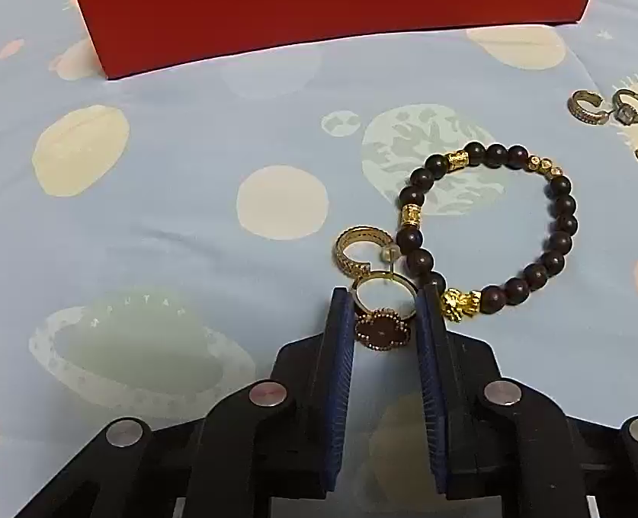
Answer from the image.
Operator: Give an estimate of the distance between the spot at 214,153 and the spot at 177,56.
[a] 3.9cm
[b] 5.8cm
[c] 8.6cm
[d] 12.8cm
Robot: b
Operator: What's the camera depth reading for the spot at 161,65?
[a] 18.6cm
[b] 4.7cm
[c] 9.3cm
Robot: a
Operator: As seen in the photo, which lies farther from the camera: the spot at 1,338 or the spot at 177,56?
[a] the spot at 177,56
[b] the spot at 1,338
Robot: a
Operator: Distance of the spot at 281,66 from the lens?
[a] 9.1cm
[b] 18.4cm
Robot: b
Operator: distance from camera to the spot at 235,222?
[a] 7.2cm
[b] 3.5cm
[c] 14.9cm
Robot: c
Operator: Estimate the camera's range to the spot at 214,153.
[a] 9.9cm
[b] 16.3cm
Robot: b
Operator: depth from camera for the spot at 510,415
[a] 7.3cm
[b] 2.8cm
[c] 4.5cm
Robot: a
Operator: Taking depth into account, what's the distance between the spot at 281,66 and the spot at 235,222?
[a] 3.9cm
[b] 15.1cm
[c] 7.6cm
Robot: c
